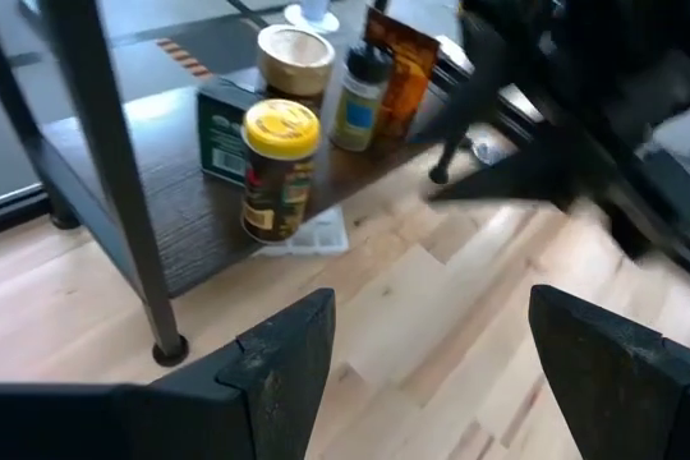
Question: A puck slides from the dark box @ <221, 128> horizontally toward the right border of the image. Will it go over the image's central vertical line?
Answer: Yes.

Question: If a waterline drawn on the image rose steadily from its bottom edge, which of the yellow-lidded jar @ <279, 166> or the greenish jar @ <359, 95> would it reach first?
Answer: The yellow-lidded jar.

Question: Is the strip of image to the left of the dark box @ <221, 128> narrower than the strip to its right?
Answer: Yes.

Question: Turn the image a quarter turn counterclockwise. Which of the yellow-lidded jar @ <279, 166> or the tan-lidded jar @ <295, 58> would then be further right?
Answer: The yellow-lidded jar.

